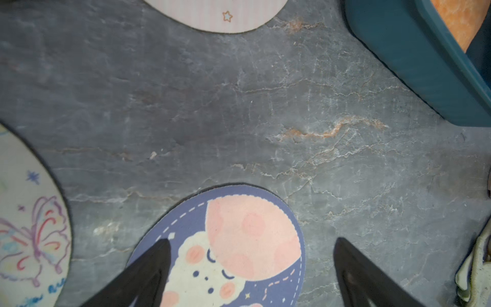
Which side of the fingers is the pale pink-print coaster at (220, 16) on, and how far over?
0.022 metres to the left, more or less.
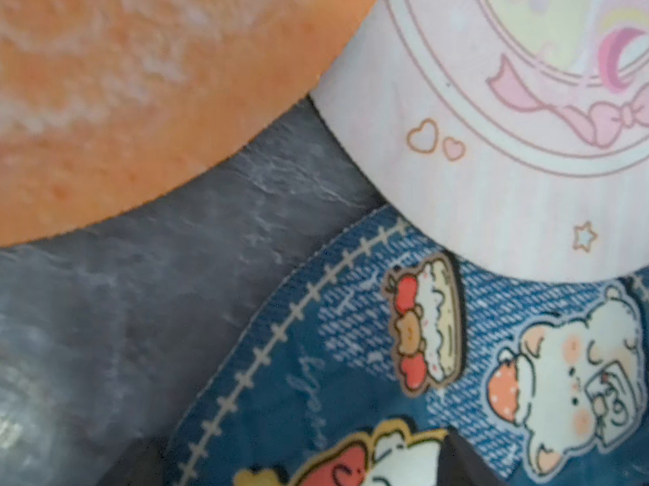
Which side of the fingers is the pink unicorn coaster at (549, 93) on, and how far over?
0.070 metres to the right, more or less.
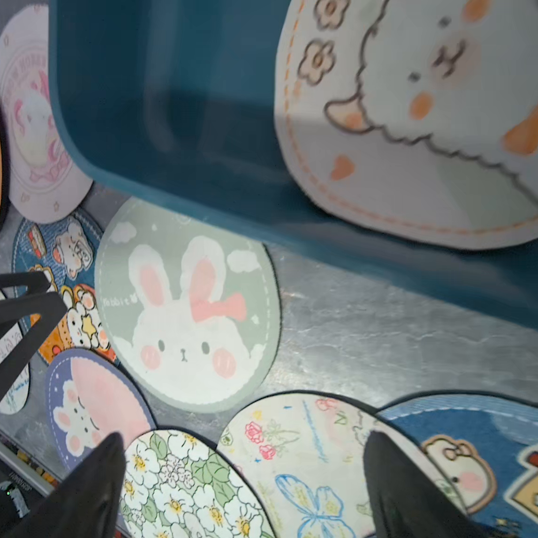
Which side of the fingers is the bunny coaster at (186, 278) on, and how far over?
0.045 metres to the left, more or less.
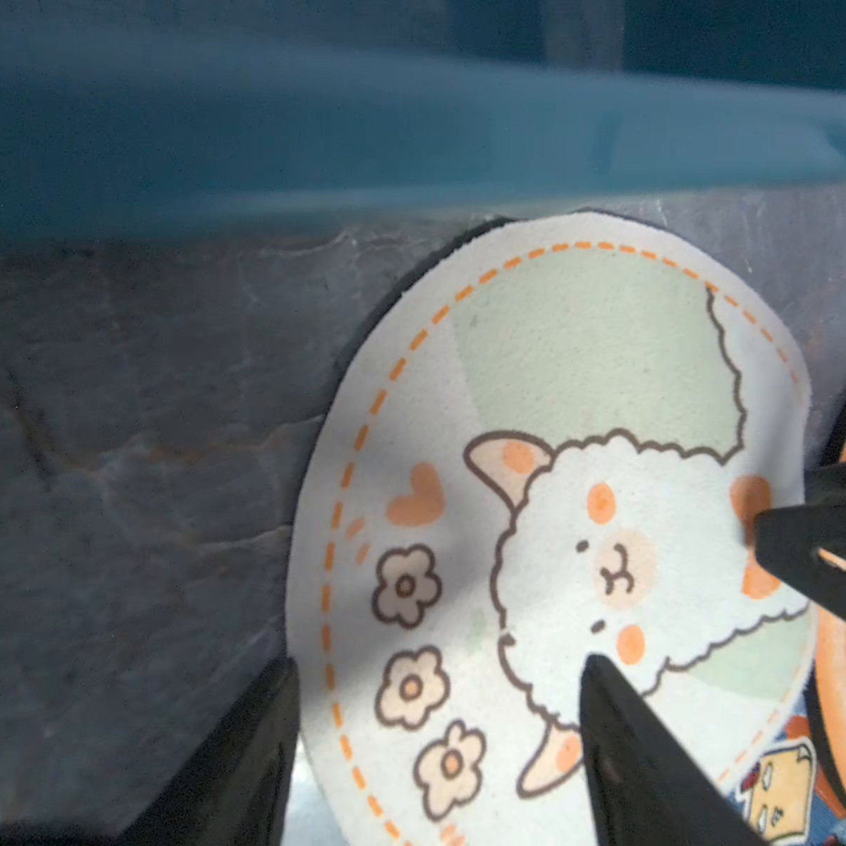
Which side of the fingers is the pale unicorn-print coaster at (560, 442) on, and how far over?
0.035 metres to the right, more or less.
